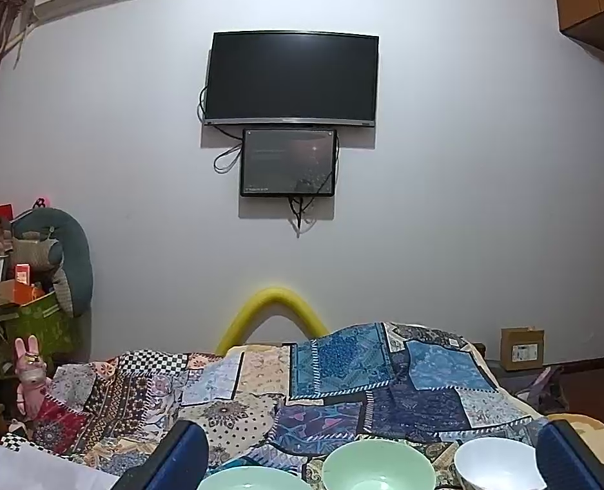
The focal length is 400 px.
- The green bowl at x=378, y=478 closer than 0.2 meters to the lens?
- no
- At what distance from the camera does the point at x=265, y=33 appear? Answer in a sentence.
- The camera is separated from the point at x=265, y=33 by 1.59 meters.
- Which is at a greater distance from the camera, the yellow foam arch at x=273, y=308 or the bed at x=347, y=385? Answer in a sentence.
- From the camera's viewpoint, the farther of the yellow foam arch at x=273, y=308 and the bed at x=347, y=385 is the yellow foam arch.
